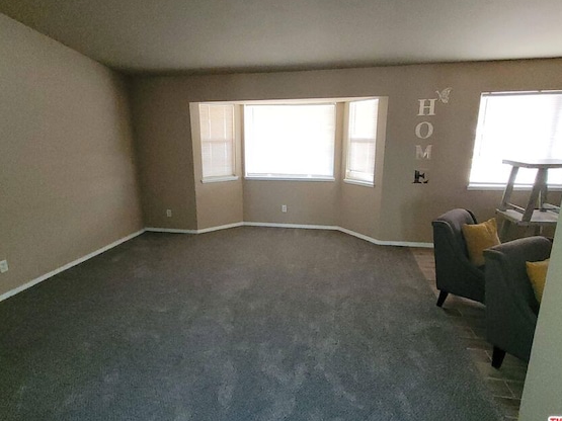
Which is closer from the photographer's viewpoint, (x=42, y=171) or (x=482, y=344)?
(x=482, y=344)

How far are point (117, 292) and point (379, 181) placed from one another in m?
3.52

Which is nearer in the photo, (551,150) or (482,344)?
(482,344)

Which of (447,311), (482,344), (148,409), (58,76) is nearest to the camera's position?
(148,409)

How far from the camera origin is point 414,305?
2770 millimetres

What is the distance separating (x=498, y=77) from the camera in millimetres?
3772

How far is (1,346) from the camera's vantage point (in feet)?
7.00

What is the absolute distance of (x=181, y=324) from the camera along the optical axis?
2.44 meters

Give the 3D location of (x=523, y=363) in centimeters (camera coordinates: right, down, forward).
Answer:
(164, 104, 205)

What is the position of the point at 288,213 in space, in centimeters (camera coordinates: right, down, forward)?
(12, 5, 521)

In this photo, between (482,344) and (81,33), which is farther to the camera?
(81,33)

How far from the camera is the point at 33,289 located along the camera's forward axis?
298cm

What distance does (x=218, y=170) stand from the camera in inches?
197

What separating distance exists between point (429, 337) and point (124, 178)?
14.4 feet

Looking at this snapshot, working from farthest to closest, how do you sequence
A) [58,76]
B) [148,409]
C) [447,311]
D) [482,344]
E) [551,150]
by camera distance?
[551,150], [58,76], [447,311], [482,344], [148,409]

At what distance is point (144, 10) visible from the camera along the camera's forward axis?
235 cm

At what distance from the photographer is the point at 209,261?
3.75 m

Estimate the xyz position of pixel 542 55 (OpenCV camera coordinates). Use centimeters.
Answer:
(301, -179, 352)

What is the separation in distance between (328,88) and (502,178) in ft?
8.71

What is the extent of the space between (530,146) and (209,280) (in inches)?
173

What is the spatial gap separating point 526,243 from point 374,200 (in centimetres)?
240

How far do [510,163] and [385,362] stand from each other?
2.71 metres

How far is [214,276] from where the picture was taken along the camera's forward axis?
10.9 feet
